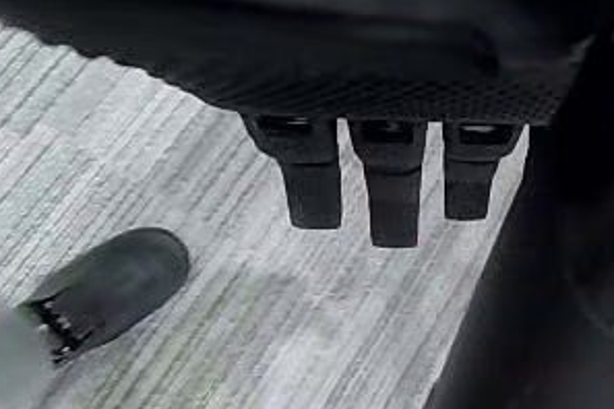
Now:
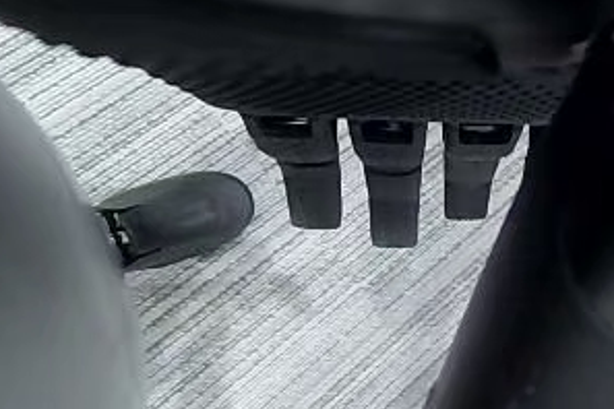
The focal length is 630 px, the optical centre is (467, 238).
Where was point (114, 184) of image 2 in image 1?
[43, 271]
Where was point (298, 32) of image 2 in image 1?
on the gripper
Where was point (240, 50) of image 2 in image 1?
on the gripper
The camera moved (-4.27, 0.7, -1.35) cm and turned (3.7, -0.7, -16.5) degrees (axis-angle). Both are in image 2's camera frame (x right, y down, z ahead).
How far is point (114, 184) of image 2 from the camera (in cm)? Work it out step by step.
Match in image 1: (43, 271)
Lens distortion: small
Without the rotation = (43, 271) rotated by (-3.7, 0.7, 16.5) degrees = (57, 191)
Parallax in x = 57 − 114 = -57 px
Pixels from centre = 57 − 467 = -410 px
Depth = (focal length × move right − pixels from centre × move ahead) / parallax = (630 × (-4.27) − (-410) × (-1.35)) / (-57) = (-2690.1 − 553.5) / (-57) = -3243.6 / (-57) = 56.9 cm
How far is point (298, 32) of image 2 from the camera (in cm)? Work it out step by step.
Match in image 1: it moves with the camera, so can't triangulate
Depth by eye ≈ 6.0 cm
